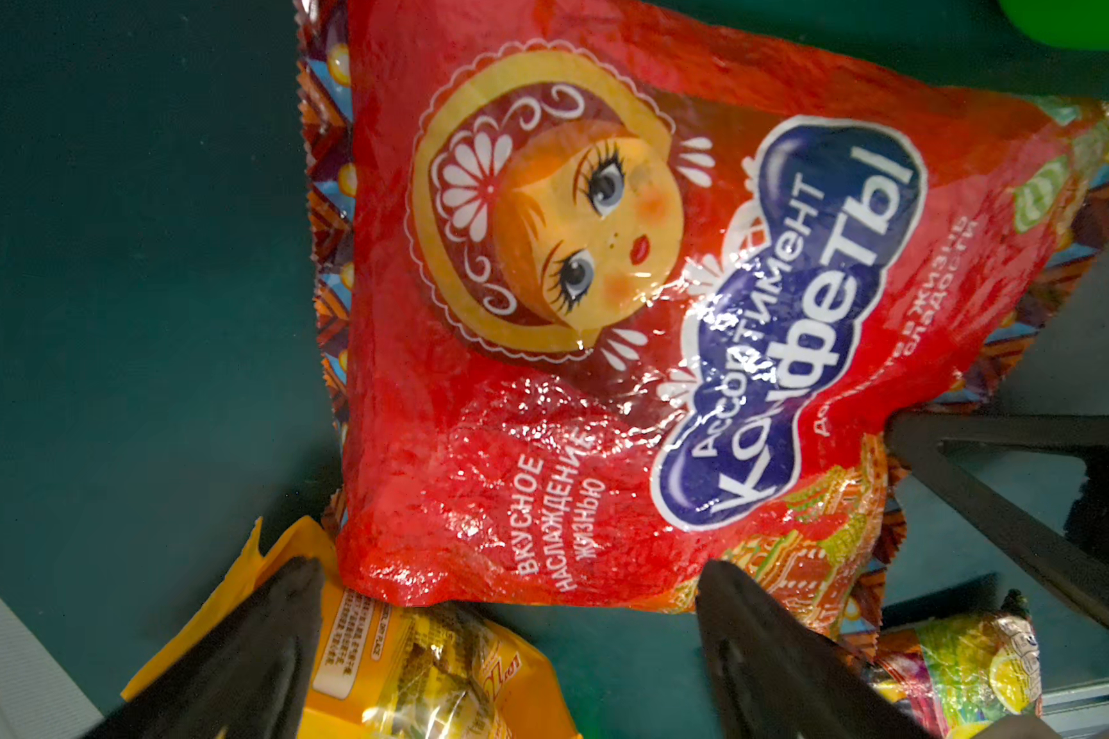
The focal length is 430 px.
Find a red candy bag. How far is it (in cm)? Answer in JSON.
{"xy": [699, 240], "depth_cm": 10.3}
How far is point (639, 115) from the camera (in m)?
0.100
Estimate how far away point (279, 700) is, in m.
0.081
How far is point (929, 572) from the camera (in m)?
0.224
